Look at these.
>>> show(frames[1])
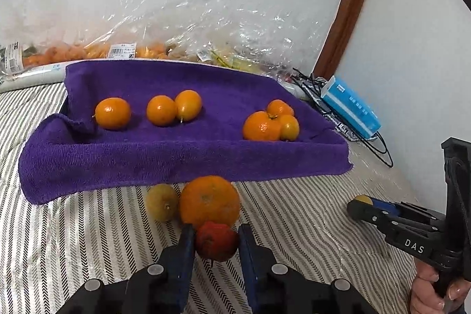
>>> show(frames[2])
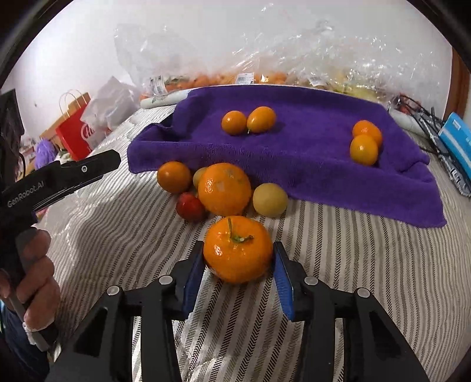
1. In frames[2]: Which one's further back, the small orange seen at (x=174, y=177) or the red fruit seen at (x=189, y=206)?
the small orange
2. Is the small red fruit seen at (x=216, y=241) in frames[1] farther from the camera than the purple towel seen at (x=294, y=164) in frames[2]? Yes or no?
no
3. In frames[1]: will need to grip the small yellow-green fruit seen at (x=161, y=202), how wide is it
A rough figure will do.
1 in
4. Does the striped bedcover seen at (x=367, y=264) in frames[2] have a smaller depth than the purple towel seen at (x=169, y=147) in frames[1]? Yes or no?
yes
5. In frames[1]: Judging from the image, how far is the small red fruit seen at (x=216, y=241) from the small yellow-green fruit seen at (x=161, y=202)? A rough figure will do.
2 in
